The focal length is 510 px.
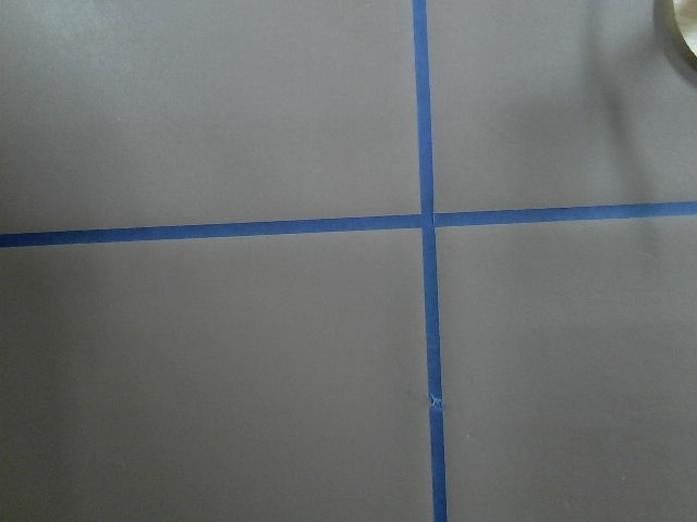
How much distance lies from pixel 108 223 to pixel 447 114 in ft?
0.851

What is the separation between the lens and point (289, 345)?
0.370 meters

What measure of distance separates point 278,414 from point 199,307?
9.8 centimetres

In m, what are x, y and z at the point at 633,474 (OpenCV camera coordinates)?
(0.204, 0.152, 0.362)

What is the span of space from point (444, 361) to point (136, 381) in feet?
0.743

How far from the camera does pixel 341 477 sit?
14.55 inches

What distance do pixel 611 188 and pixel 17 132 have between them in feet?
1.427

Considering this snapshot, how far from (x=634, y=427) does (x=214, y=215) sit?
339 mm

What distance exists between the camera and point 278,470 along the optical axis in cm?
37.1

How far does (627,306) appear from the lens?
360 mm

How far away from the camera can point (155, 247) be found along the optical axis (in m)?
0.372

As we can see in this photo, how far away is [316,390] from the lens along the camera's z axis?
369 millimetres

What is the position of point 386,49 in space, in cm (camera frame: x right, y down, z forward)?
(2.7, -15.4, 36.4)

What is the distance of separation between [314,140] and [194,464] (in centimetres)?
25.4

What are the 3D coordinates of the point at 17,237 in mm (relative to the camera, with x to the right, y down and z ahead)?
(-246, -20, 375)

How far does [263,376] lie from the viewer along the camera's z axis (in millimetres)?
371

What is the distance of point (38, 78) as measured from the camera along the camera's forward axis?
0.374 metres

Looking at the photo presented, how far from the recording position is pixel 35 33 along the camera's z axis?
1.225 feet
